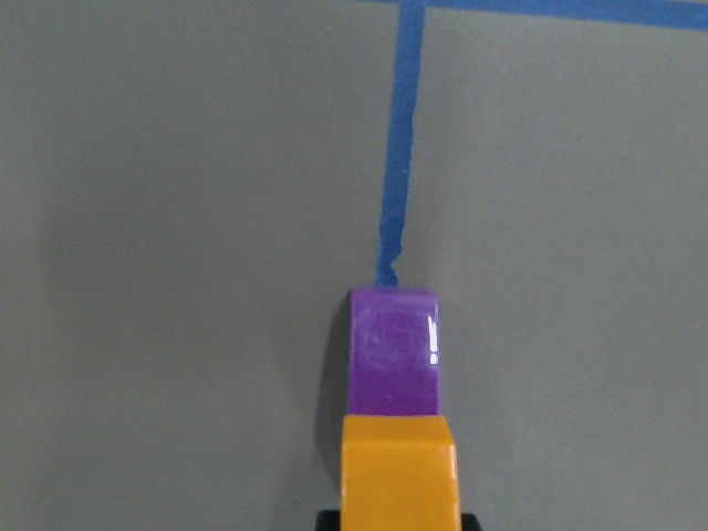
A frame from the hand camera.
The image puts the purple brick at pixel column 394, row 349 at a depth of 174 millimetres.
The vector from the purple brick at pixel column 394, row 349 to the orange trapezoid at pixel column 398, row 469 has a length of 48 millimetres.
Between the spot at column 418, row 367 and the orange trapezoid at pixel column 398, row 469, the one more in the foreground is the orange trapezoid at pixel column 398, row 469.
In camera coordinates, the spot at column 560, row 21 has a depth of 192 millimetres.
